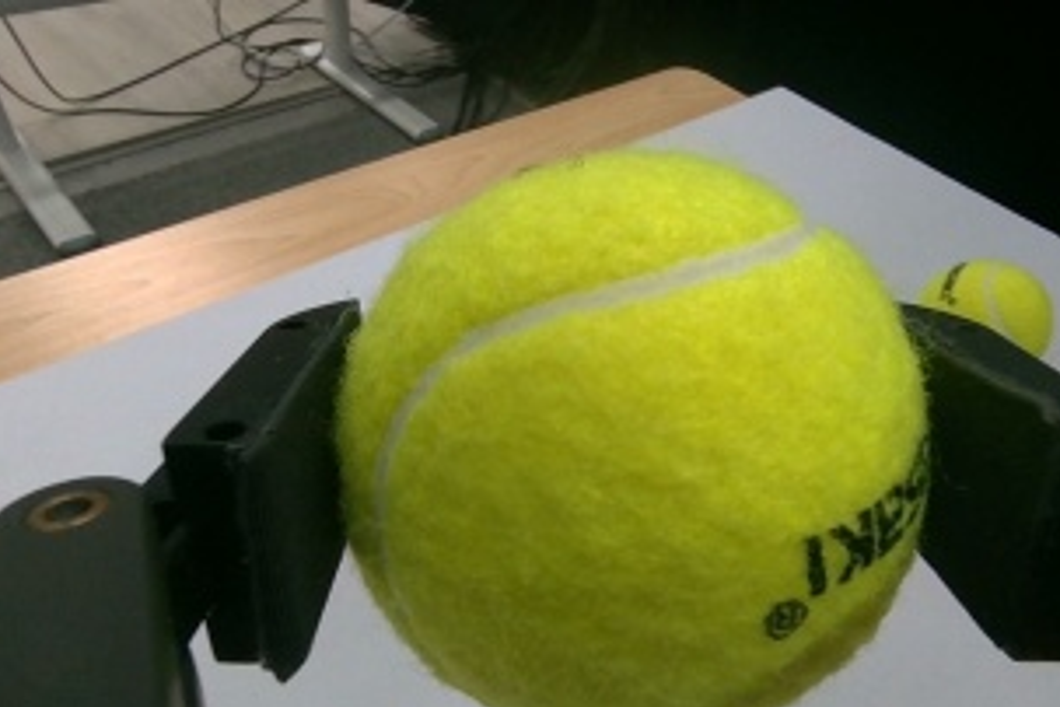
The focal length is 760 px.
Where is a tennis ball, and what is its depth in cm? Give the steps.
Position in the image: (984, 288)
Edge pixels: (944, 274), (1050, 320)
Apparent size = sqrt((1050 - 944)**2 + (320 - 274)**2) = 116 px
Physical size ~ 5.4 cm
Depth = focal length * physical size / apparent size = 760 * 5.4 / 116 = 35.4 cm
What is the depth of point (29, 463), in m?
0.304
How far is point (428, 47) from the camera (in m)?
2.186
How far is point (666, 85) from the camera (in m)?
0.670
